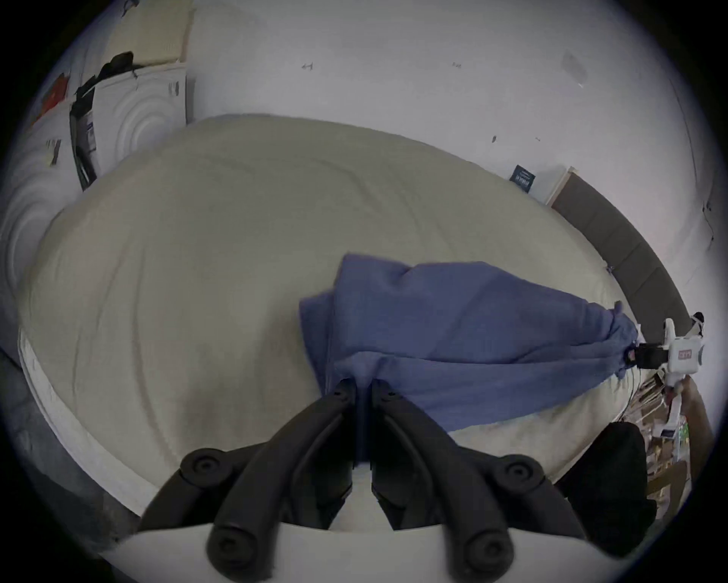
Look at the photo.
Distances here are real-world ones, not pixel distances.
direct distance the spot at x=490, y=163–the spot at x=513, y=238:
92 cm
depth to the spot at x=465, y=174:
58 cm
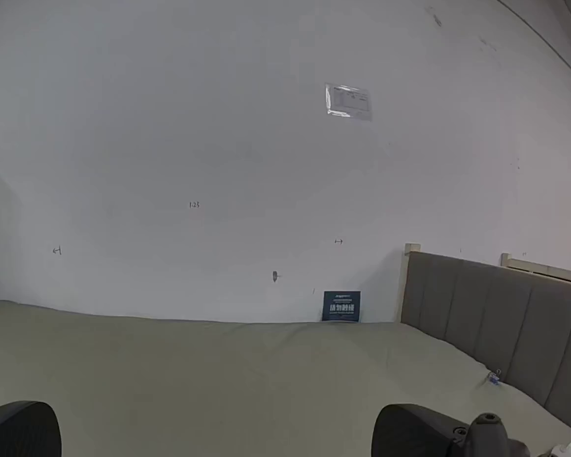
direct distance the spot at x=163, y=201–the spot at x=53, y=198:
53 cm
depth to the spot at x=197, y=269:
107 cm
